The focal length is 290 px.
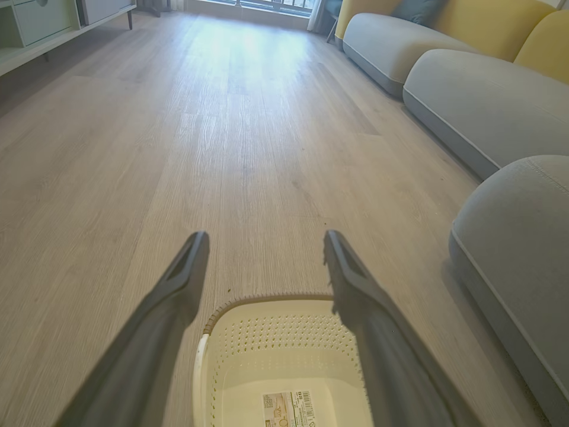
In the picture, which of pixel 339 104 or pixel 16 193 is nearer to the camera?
pixel 16 193

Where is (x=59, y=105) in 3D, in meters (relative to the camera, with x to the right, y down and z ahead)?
(-0.898, -0.429, 1.087)

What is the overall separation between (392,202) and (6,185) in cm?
113.6

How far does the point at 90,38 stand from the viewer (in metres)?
1.79

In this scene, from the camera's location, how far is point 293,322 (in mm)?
491

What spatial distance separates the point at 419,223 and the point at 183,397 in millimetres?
777

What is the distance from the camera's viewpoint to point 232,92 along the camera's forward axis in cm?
147.6

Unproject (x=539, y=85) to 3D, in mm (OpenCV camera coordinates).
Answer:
(977, -490, 1088)

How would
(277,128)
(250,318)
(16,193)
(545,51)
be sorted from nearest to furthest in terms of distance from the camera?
(250,318)
(16,193)
(277,128)
(545,51)

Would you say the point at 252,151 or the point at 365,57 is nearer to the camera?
the point at 252,151

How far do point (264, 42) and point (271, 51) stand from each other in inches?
10.47

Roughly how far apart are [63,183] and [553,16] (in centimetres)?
230.8

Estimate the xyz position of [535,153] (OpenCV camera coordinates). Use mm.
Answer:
(806, -192, 928)

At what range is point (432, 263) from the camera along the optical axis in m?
0.79

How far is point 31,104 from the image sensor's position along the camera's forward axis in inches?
41.80

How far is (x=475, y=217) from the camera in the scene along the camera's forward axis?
2.099 feet

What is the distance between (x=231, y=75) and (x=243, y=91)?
0.807ft

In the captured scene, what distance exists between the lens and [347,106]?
1579 mm

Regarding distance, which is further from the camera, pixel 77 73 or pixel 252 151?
pixel 77 73

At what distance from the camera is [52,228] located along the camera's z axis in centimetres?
66.2

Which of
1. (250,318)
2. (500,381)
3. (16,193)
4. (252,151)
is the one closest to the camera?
(250,318)

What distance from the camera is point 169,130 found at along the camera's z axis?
1085 mm

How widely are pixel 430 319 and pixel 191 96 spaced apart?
4.289 feet
